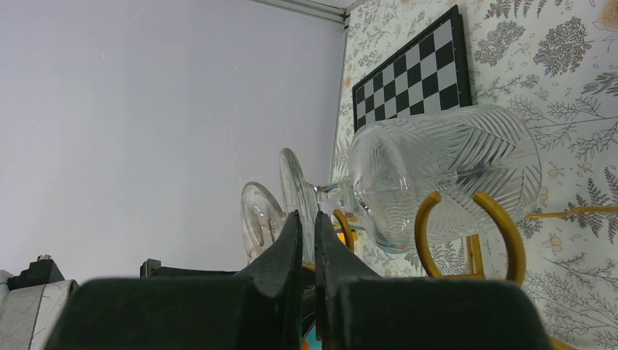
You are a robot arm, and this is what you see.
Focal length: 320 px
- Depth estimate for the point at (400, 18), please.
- 0.638 m
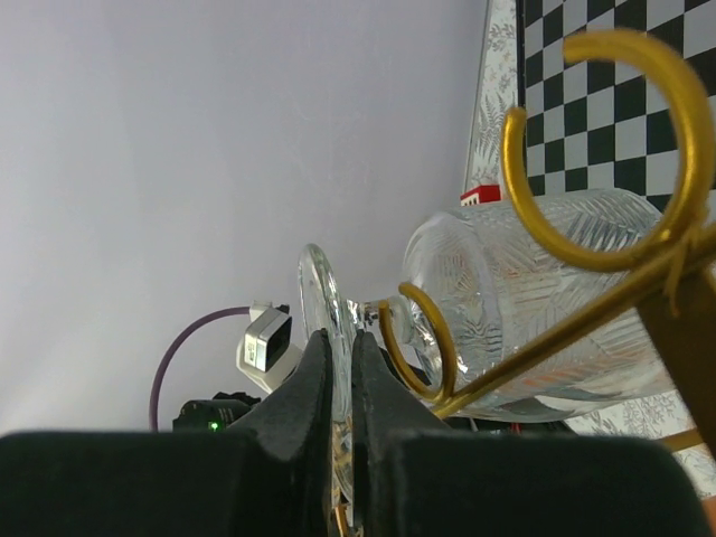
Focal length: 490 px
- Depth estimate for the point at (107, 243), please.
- 0.773 m
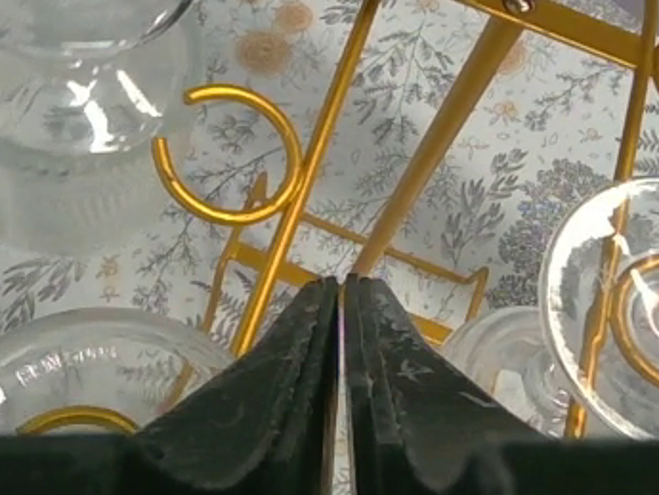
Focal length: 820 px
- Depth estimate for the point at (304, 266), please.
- 0.540 m
